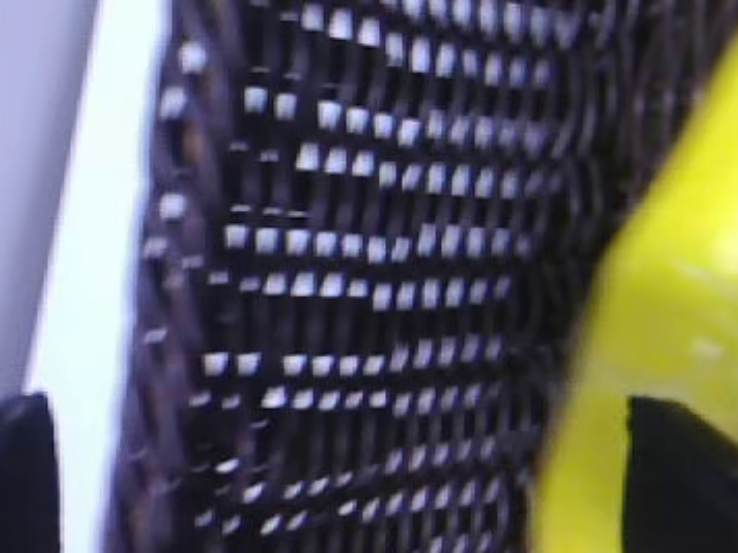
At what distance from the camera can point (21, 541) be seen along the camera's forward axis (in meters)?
0.108

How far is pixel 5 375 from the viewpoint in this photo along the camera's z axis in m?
0.324

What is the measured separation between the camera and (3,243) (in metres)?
0.321

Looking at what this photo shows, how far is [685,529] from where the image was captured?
104mm

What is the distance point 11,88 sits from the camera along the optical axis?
315 millimetres

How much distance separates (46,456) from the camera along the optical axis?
116mm

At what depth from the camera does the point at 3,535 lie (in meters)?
0.104

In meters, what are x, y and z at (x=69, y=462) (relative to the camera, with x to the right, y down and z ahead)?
(-0.083, 0.051, 0.283)

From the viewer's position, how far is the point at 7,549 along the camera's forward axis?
10.4cm

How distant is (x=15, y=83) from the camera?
315mm
